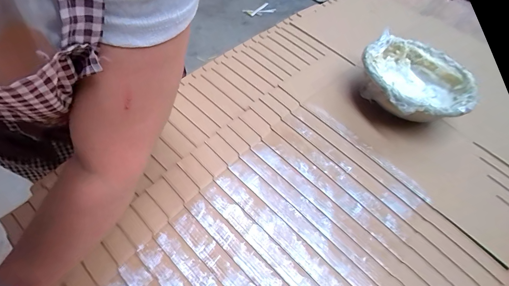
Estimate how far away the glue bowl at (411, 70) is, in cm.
48.2
